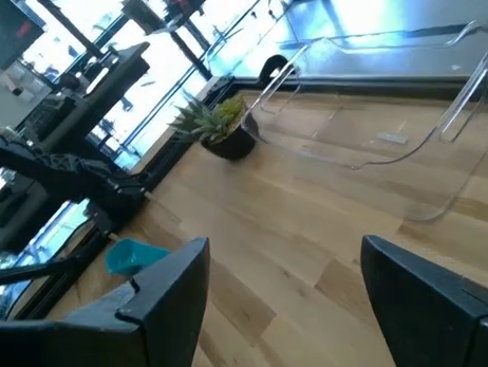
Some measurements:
Query: How far must the jaws travel forward to reach the level of the basket seen at <399, 148>? Tell me briefly.
Result: Approx. 305 millimeters.
Query: sideways offset the basket seen at <399, 148> vs gripper
Tell me briefly.
Result: 160 millimeters to the right or so.
